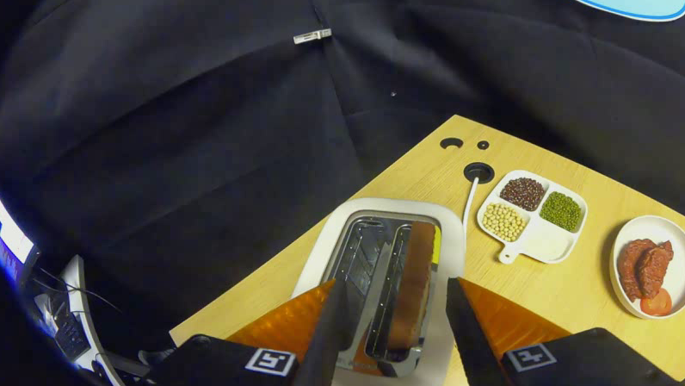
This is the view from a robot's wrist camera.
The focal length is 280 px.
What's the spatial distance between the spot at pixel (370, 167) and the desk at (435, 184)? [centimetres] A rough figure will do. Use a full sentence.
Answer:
The actual distance between the spot at pixel (370, 167) and the desk at (435, 184) is close to 50 centimetres.
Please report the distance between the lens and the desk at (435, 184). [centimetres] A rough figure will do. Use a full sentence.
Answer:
The estimated depth of the desk at (435, 184) from the camera is 48 centimetres.
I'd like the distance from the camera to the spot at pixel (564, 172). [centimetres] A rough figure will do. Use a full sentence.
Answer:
Along the camera's viewing axis, the spot at pixel (564, 172) is 41 centimetres out.
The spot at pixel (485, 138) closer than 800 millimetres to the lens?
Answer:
Yes.
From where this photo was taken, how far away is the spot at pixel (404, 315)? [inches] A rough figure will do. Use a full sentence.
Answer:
Measured from the camera, the spot at pixel (404, 315) is 7 inches away.
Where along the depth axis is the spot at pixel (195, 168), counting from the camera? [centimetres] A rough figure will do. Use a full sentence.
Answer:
From the lens, the spot at pixel (195, 168) is about 66 centimetres away.
